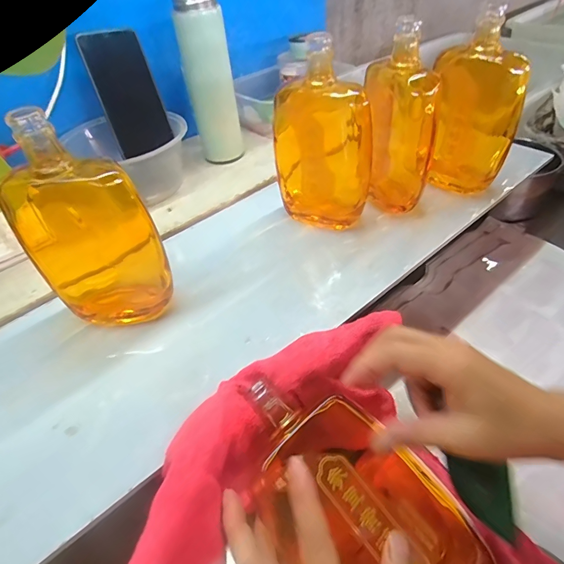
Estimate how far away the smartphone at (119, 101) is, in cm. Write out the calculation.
Opposite edges: (102, 30), (151, 151)
True size parallel to the image plane ≈ 16.7 cm
Apparent size = √((151 - 102)² + (151 - 30)²) = 131 px
Focal length ≈ 380 px
Depth = focal length × true size / apparent size = 380 × 16.7 / 131 = 48.4 cm
